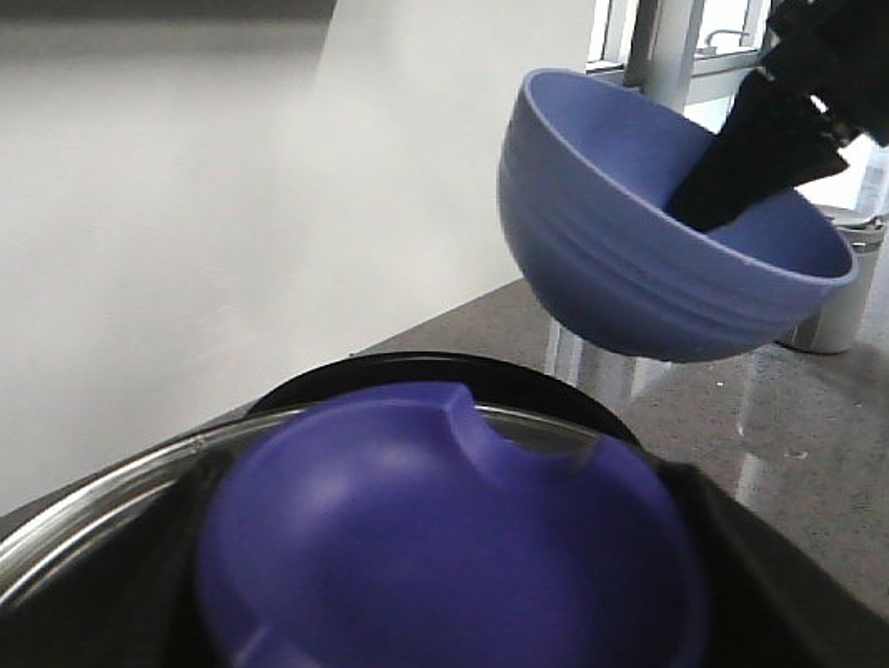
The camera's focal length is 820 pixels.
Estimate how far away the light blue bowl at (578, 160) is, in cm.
29.1
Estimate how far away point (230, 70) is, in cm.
50.5
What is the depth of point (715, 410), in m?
0.663
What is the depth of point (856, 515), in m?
0.551
